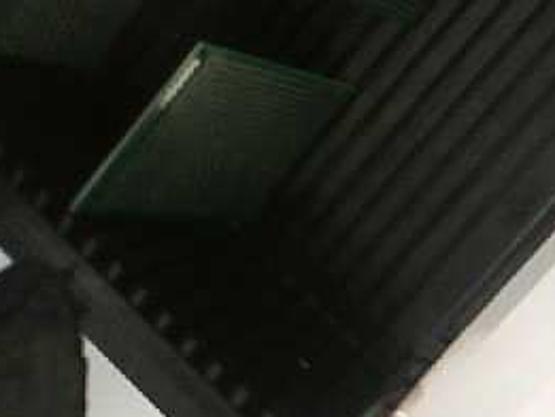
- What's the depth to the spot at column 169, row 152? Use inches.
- Close to 11.9 inches.
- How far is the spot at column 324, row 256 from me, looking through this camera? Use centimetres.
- About 35.0 centimetres from the camera.
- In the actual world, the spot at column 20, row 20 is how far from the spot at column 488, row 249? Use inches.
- Straight line: 6.4 inches.
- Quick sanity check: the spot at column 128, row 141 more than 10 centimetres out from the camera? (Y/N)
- Y
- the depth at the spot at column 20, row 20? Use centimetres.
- That's 33.3 centimetres.
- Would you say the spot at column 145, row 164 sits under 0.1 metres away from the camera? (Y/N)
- N
